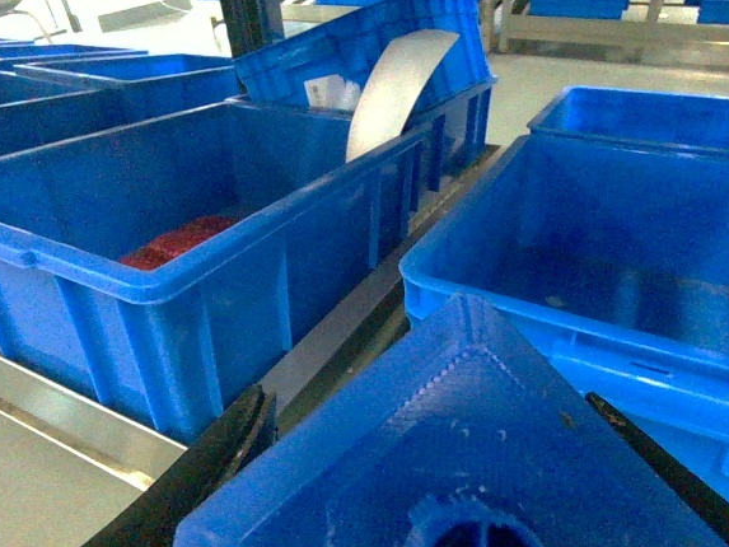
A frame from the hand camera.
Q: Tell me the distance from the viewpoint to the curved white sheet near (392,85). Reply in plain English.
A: The depth is 0.667 meters.
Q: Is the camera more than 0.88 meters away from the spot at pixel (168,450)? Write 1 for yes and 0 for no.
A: 0
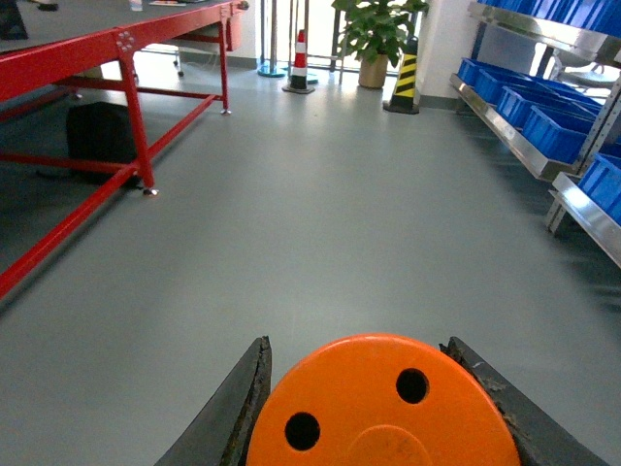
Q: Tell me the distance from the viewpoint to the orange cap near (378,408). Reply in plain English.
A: The depth is 0.066 meters.
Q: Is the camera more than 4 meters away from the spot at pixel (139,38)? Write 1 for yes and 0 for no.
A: 0
